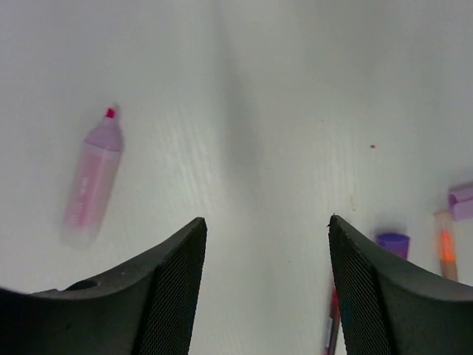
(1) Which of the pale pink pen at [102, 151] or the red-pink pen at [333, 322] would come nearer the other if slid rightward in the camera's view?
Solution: The pale pink pen.
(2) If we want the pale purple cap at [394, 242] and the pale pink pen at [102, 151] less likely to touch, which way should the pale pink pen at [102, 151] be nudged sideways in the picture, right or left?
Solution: Left.
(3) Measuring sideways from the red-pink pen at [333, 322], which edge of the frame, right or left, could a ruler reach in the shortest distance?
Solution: Right.
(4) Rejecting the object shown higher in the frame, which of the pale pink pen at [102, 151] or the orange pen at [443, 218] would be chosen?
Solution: The orange pen.
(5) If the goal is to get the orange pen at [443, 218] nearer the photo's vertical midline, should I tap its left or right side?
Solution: Right.
